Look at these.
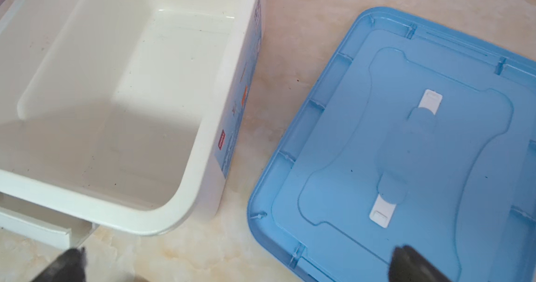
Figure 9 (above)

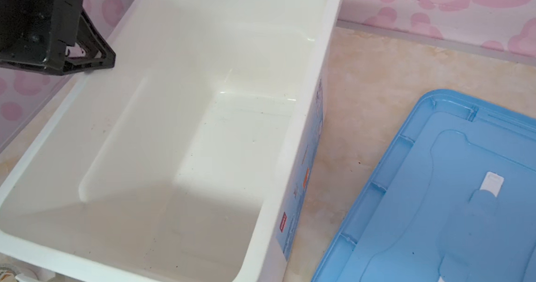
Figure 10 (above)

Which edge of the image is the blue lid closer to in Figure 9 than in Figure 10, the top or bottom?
Top

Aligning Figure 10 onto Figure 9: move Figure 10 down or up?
Up

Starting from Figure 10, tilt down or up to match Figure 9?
Down

